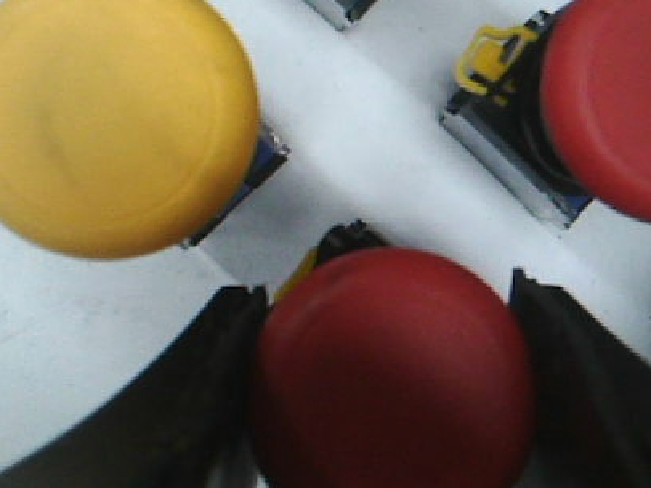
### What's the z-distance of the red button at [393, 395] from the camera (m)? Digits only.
0.102

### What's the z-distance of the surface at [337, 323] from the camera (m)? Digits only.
0.103

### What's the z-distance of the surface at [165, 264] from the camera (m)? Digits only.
0.177

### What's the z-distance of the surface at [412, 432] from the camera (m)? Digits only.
0.101

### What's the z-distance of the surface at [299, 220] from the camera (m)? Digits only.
0.177

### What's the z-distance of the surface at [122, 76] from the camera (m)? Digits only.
0.100

